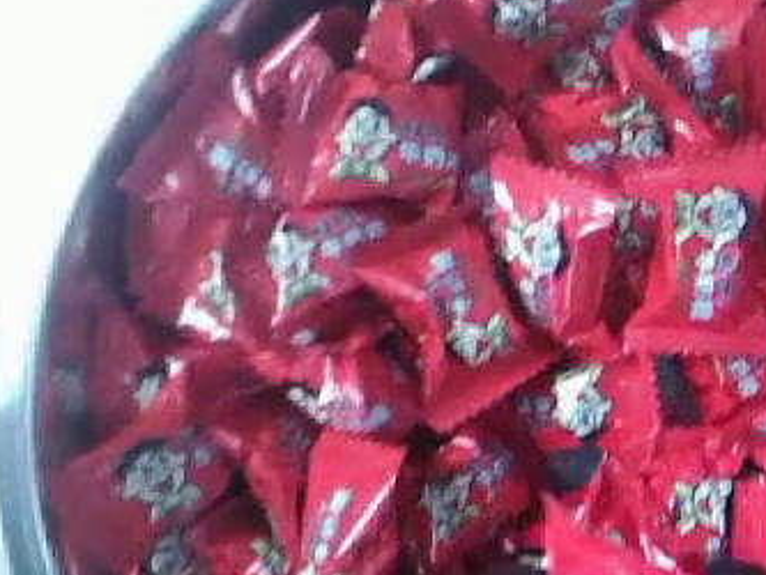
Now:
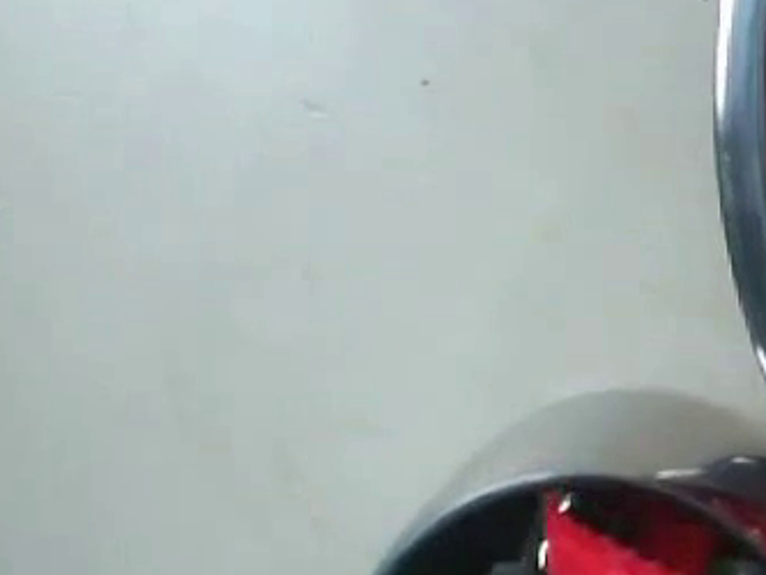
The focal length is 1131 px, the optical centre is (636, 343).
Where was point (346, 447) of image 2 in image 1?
out of view
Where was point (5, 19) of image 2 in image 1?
out of view
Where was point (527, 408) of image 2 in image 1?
out of view
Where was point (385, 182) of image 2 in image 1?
out of view
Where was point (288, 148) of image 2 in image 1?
out of view
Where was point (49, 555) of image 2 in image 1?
out of view
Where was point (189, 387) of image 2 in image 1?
out of view
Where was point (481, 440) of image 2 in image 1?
out of view
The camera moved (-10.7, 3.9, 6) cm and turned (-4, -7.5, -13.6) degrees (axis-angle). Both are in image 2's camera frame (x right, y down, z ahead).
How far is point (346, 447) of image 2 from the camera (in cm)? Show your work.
Same point in image 1: out of view, so can't triangulate
Depth by eye: about 23.1 cm
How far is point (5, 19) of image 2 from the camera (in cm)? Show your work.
Same point in image 1: out of view, so can't triangulate
Depth by eye: about 23.6 cm
